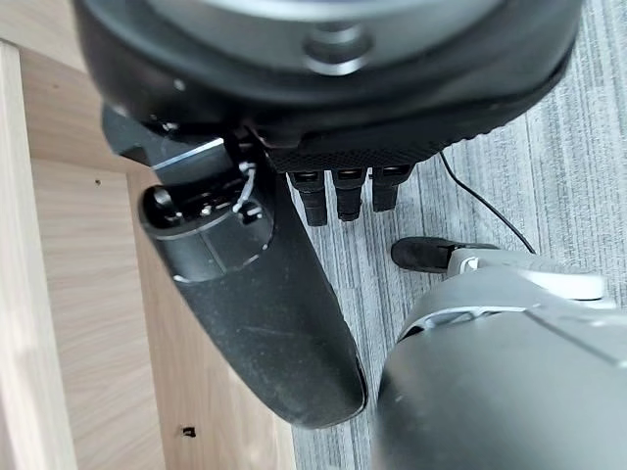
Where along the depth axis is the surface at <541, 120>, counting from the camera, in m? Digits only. 0.511
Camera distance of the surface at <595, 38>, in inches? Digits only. 18.6
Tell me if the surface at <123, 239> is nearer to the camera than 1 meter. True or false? true
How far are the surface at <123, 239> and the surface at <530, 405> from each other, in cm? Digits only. 77.4
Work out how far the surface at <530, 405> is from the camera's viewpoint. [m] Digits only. 0.073
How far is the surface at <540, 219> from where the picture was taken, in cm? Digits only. 52.3
